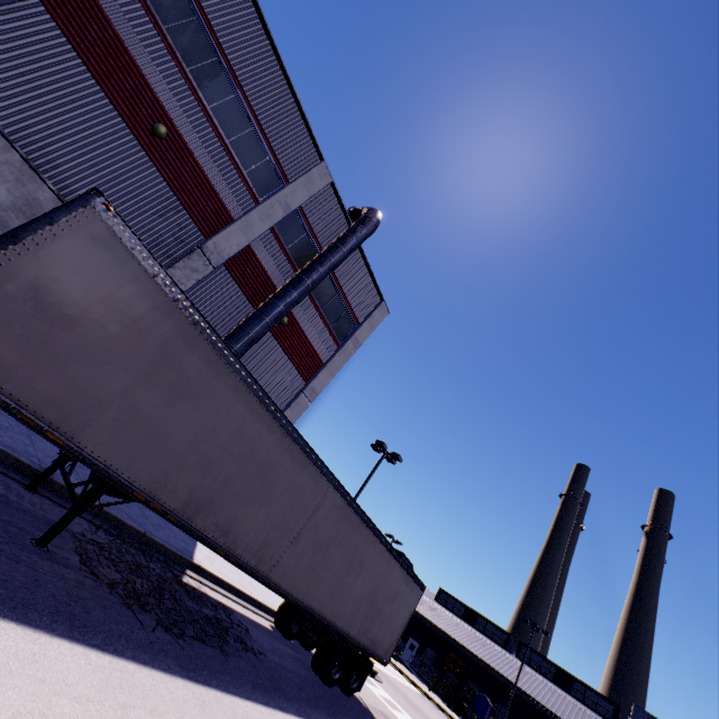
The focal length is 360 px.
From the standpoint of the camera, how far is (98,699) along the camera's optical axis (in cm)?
359

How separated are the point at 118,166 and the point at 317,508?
12.0 m

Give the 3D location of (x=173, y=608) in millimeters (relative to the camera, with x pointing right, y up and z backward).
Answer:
(-3641, -4872, -7039)

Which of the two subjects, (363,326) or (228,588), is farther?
(363,326)

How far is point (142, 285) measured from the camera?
18.7ft

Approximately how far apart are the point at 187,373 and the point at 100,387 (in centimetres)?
127

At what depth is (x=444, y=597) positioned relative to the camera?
54.3 metres

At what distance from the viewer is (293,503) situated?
335 inches

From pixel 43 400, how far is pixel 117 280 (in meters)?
1.98

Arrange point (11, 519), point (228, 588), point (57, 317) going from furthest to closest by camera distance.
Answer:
point (228, 588), point (11, 519), point (57, 317)

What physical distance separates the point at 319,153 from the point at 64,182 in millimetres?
10038

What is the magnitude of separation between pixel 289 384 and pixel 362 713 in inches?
472

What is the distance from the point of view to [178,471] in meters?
6.48

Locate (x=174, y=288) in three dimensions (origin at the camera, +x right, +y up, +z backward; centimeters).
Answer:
(-313, 121, -609)

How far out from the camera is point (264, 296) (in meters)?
15.8

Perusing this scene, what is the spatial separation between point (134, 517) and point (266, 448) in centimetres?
501

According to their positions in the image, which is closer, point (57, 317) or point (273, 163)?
point (57, 317)

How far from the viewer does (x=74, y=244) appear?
199 inches

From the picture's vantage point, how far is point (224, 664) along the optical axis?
6.48 m

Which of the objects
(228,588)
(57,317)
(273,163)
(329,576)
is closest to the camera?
(57,317)

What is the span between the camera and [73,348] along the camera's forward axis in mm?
5195

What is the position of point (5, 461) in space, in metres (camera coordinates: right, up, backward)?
(-6.85, -1.96, -6.95)

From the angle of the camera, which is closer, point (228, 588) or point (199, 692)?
point (199, 692)
